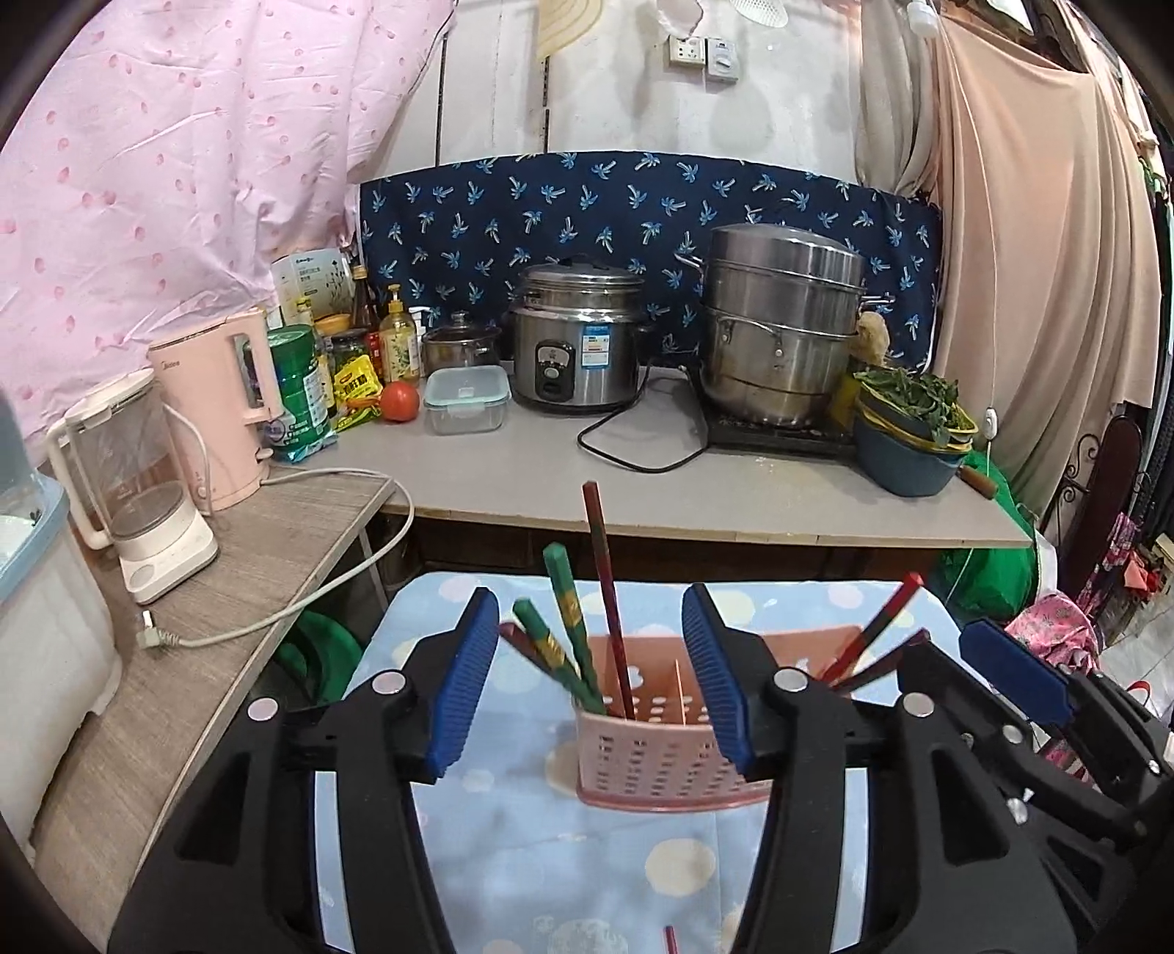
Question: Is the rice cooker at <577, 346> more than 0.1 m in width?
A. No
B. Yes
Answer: B

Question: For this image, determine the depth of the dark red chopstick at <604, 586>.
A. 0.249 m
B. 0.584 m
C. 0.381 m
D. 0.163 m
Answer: A

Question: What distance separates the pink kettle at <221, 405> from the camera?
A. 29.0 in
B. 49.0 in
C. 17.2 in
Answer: C

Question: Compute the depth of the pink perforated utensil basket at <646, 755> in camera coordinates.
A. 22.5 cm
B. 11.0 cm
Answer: A

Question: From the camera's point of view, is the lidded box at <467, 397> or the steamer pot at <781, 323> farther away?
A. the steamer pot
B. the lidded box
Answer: B

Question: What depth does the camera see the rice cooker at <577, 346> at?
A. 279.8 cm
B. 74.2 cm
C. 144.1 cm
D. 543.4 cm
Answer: B

